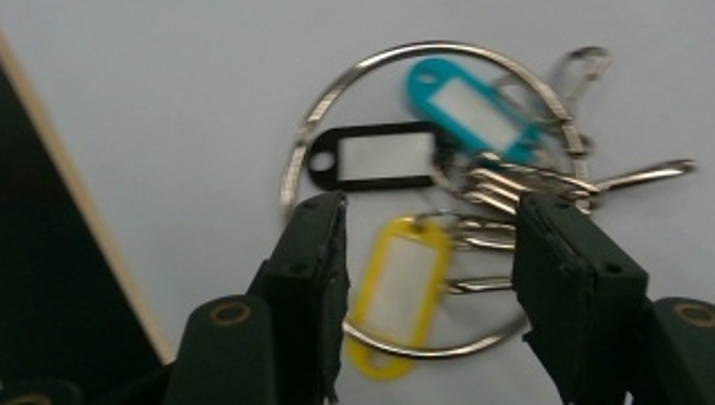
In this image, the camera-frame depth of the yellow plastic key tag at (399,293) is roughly 5.6 inches.
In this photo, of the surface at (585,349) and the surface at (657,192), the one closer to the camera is the surface at (585,349).
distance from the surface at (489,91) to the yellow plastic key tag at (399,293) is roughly 2.8 inches
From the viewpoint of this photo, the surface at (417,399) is 5.5 inches away.
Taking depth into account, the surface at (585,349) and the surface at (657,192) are 3.9 inches apart.
